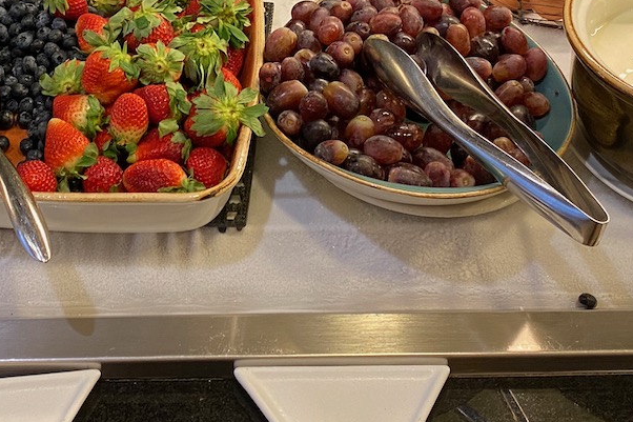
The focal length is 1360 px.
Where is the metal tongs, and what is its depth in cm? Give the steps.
Pixel: (504, 166)
Opposite edges: (371, 37), (601, 229)
Apparent span = sqrt((601 - 371)^2 + (229 - 37)^2) = 300 px
Real span ≈ 21.0 cm
Distance from the camera = focal length * real span / apparent span = 1360 * 21.0 / 300 = 95.2 cm
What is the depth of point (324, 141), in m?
1.008
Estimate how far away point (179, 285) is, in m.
0.987
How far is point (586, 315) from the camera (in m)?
0.958
